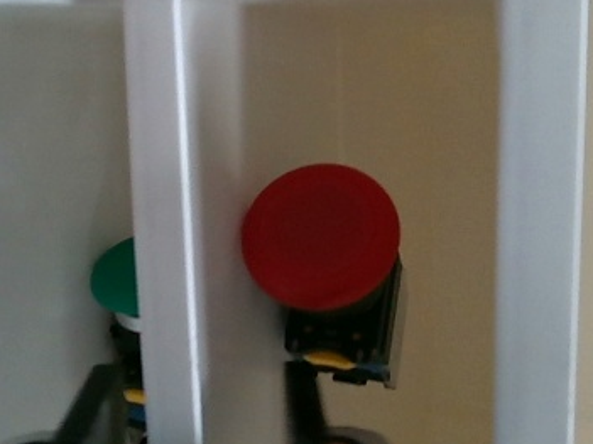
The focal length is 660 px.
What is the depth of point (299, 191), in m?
0.161
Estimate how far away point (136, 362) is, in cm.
21.4
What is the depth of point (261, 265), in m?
0.154
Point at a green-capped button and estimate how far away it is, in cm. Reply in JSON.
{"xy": [115, 277], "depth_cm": 20.7}
